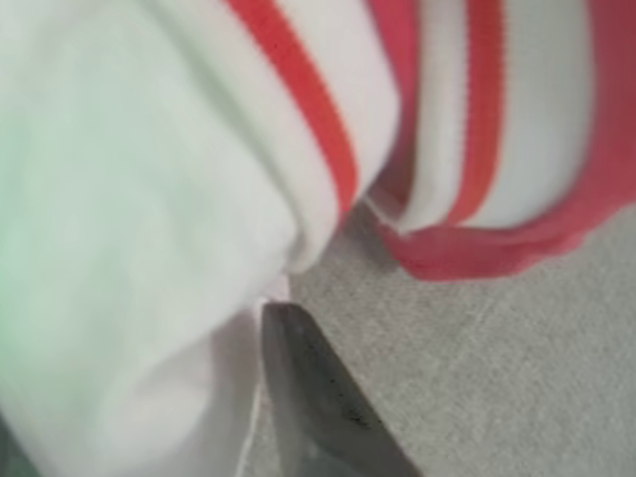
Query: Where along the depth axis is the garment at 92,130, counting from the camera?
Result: Close to 2.7 inches.
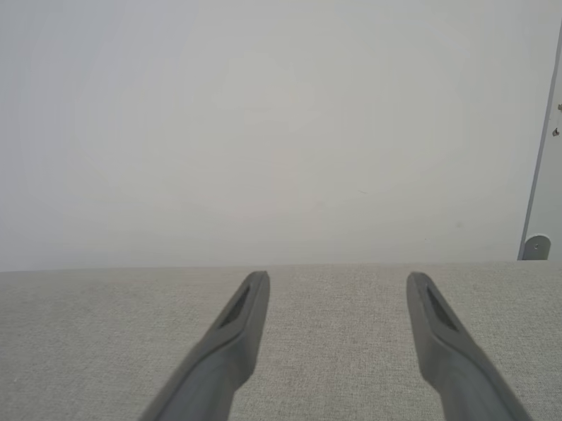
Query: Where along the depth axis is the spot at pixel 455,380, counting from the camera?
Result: Close to 2.6 inches.
